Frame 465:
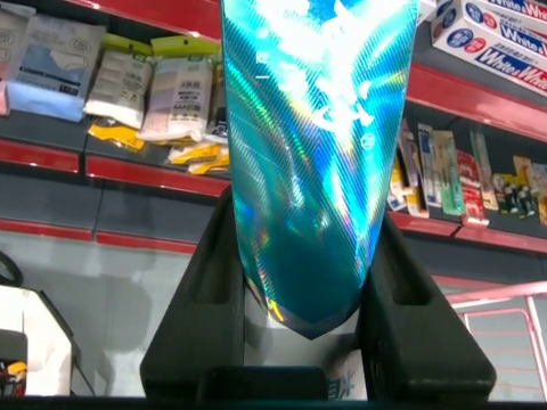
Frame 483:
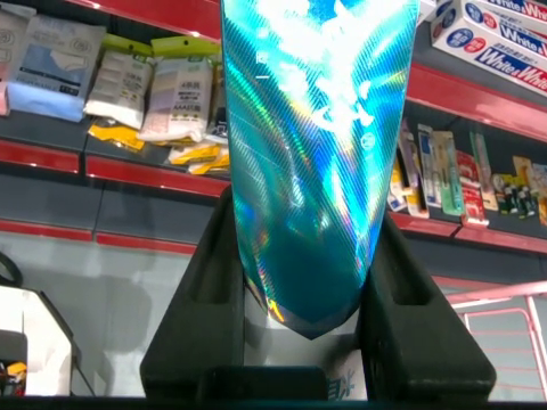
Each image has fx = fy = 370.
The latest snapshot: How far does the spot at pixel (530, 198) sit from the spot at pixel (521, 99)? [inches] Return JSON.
{"value_in": 28.9}
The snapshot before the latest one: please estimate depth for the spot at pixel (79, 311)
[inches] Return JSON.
{"value_in": 41.2}
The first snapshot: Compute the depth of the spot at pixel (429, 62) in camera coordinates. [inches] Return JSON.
{"value_in": 17.0}
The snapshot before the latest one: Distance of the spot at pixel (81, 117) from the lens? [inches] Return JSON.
{"value_in": 26.6}
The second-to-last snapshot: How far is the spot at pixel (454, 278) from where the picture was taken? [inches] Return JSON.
{"value_in": 54.9}
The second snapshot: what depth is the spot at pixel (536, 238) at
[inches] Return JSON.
{"value_in": 41.4}
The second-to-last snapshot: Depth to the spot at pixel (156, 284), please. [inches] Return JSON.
{"value_in": 44.5}
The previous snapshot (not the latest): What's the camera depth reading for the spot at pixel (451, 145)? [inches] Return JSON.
{"value_in": 40.2}
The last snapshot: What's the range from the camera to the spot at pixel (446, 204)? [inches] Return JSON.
{"value_in": 37.6}
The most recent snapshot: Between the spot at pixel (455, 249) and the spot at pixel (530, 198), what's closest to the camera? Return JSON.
{"value": "spot at pixel (530, 198)"}
